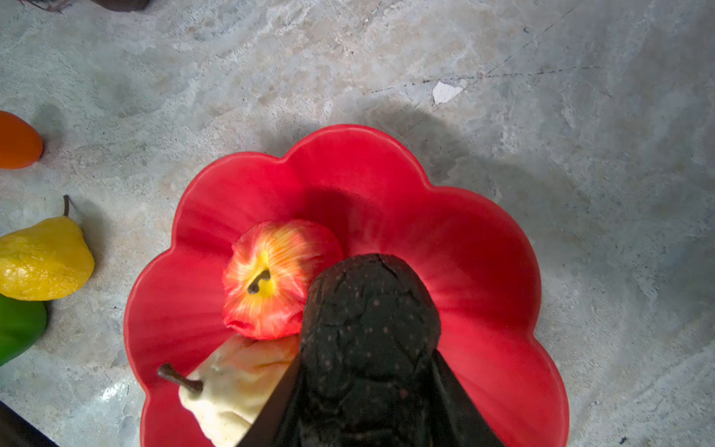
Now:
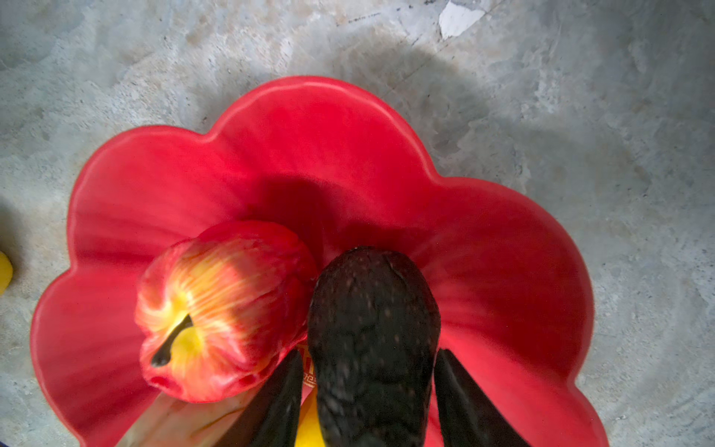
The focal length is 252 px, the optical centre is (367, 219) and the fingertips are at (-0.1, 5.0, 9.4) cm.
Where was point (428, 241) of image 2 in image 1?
[425, 237]
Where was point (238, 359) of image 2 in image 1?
[300, 295]
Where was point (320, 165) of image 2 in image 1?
[350, 182]
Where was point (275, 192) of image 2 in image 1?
[315, 200]
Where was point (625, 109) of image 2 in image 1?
[564, 151]
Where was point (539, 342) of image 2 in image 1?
[507, 308]
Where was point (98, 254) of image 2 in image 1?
[188, 240]
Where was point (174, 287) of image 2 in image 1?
[261, 245]
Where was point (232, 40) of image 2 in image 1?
[290, 102]
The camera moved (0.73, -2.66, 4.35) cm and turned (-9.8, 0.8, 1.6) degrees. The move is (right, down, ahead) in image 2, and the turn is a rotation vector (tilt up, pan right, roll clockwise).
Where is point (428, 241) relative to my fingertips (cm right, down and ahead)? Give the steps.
In image 1: (425, 237)
Lens distortion: small
Corrected for the turn = (425, 237) rotated by (9.8, -0.8, -1.6) degrees = (421, 192)
Shift in y = 192 - 241 = -49 px
Pixels from centre = 192 - 219 = -27 px
Depth = (focal length * move down - pixels from centre * move ahead) / shift = (252 * (-2.66) - (-27) * 4.35) / (-49) = (-670.32 - (-117.45)) / (-49) = -552.87 / (-49) = 11.3 cm
Right of the camera = (x - centre x) * depth / focal length = (428 - 367) * 11.3 / 252 = 2.7 cm
Down from the camera = (y - centre y) * depth / focal length = (241 - 219) * 11.3 / 252 = 1.0 cm
Offset = (right, down, depth) - fingertips = (2.7, 1.0, 11.3) - (-0.1, 5.0, 9.4) = (2.8, -4.0, 1.9) cm
Would the fingertips close on that exact spot? no
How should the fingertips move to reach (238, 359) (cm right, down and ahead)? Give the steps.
In image 1: (300, 295)
Lens distortion: small
Corrected for the turn = (300, 295) rotated by (9.8, -0.8, -1.6) degrees = (300, 252)
Shift in y = 252 - 359 = -107 px
Pixels from centre = 252 - 219 = 33 px
Depth = (focal length * move down - pixels from centre * move ahead) / shift = (252 * (-2.66) - 33 * 4.35) / (-107) = (-670.32 - 143.55) / (-107) = -813.87 / (-107) = 7.6 cm
Right of the camera: about -3.9 cm
Down from the camera: about 4.0 cm
Offset = (right, down, depth) - fingertips = (-3.9, 4.0, 7.6) - (-0.1, 5.0, 9.4) = (-3.8, -1.0, -1.8) cm
Would the fingertips close on that exact spot? maybe
